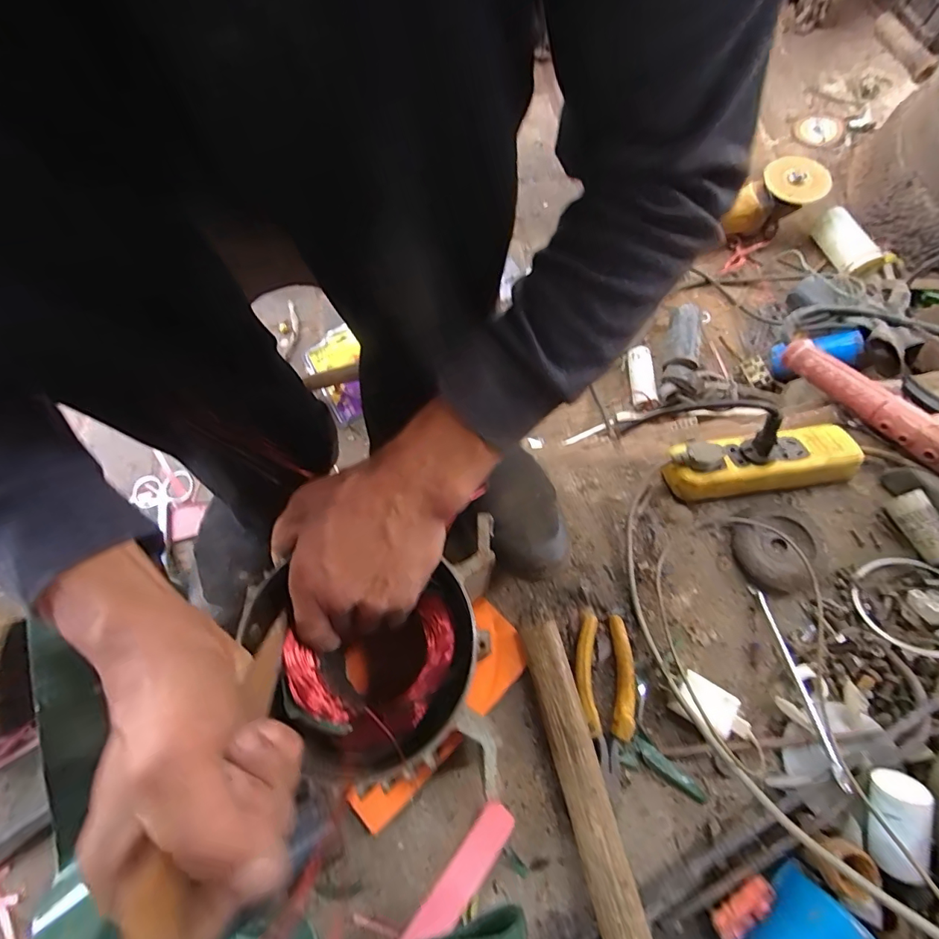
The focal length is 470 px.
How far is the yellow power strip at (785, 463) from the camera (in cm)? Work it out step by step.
Edge pixels: (662, 478), (862, 450)
Real size ≈ 21.1 cm
Size in pixels = √((862 − 662)² + (478 − 450)²) = 202 px
Distance from the camera = focal length × real size / size in pixels = 470 × 21.1 / 202 = 49.1 cm
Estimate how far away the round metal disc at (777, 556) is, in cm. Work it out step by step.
Edge pixels: (731, 552), (816, 552)
Real size ≈ 8.5 cm
Size in pixels = 816 − 731 = 85 px
Distance from the camera = focal length × real size / size in pixels = 470 × 8.5 / 85 = 47.0 cm
